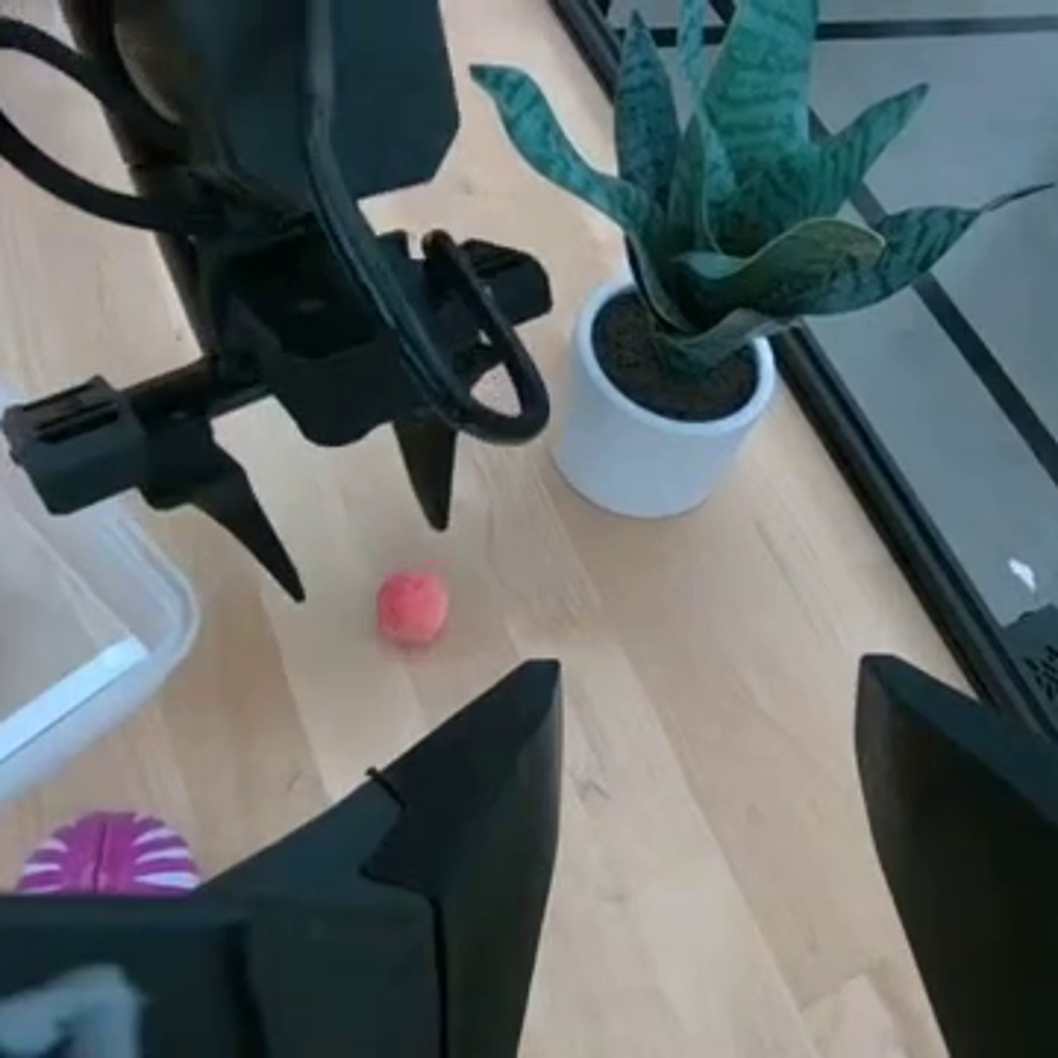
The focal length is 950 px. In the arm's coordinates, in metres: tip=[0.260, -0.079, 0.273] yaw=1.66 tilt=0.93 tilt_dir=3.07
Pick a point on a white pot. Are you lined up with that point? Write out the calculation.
White pot: at (656, 427)
Going straight down, the gripper lands at: (475, 984)
Error right in the picture ≈ 0.053 m
Error up in the picture ≈ 0.212 m
Picture right, in the arm's axes = (cos(yaw), sin(yaw)) = (cos(1.66), sin(1.66)) = (-0.089, 0.996)
Picture up, in the arm's axes = (-sin(yaw), cos(yaw)) = (-0.996, -0.089)
Move = error right × picture right + error up × picture up = 0.053 × (-0.089, 0.996) + 0.212 × (-0.996, -0.089) = (-0.216, 0.034) m
Goal = tip + move = (0.260, -0.079) + (-0.216, 0.034) = (0.044, -0.045) m
Length of the move = √((-0.216)² + 0.034²) = 0.219 m
Lined up (within 0.02 m)? 0.219 ≥ 0.02, so no
